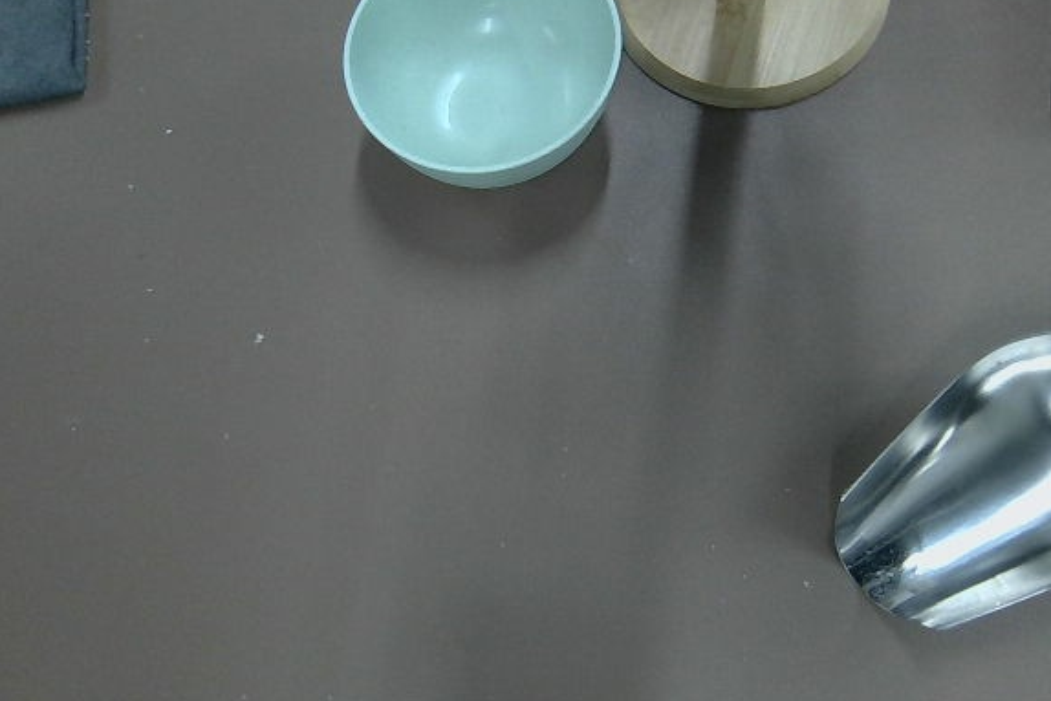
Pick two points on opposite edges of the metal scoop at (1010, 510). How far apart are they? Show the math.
True size ≈ 9.3 cm
Endpoints: (958, 378), (1042, 590)
Apparent size = √((1042 − 958)² + (590 − 378)²) = 228 px
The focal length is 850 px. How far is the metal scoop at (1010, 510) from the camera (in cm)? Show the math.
Distance from the camera = focal length × true size / apparent size = 850 × 9.3 / 228 = 34.7 cm
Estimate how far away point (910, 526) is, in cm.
36.4
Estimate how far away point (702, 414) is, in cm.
40.6
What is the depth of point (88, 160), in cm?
47.4
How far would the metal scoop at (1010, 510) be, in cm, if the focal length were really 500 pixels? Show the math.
Distance from the camera = focal length × true size / apparent size = 500 × 9.3 / 228 = 20.4 cm
